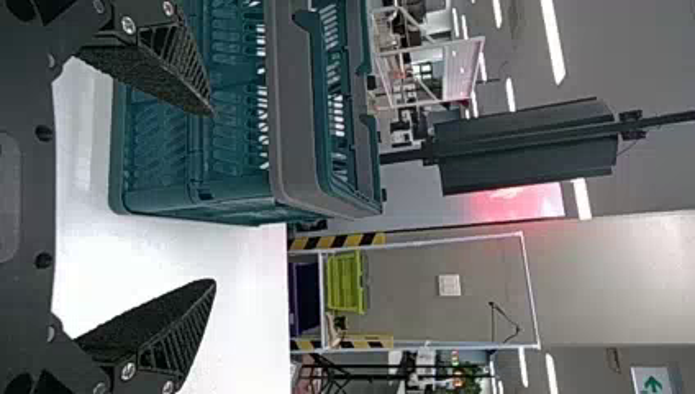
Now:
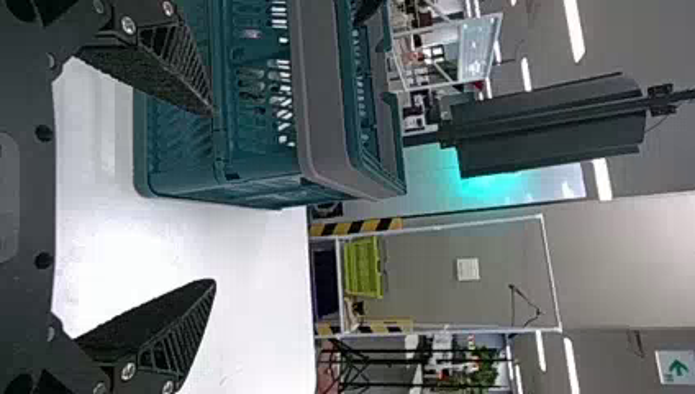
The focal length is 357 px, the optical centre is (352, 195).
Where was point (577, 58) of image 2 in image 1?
[558, 80]
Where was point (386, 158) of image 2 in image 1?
[362, 178]
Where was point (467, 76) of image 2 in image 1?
[452, 94]
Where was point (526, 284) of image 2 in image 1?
[507, 302]
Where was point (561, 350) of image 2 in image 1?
[542, 366]
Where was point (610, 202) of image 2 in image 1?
[589, 221]
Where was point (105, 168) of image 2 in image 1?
[80, 185]
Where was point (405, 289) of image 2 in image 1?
[388, 304]
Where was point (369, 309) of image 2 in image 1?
[351, 324]
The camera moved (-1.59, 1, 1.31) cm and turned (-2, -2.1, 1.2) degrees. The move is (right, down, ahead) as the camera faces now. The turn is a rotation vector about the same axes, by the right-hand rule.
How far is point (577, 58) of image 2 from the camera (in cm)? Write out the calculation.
In image 1: (558, 80)
Lens distortion: small
With the camera's turn undone = (558, 80) rotated by (2, 2.1, -1.2) degrees = (576, 59)
Shift in x = 576 - 577 = -1 px, too small to triangulate
Depth ≈ 407.3 cm
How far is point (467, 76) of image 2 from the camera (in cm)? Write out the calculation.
In image 1: (452, 94)
Lens distortion: small
With the camera's turn undone = (452, 94) rotated by (2, 2.1, -1.2) degrees = (465, 77)
Shift in x = 465 - 467 = -2 px, too small to triangulate
Depth ≈ 227.1 cm
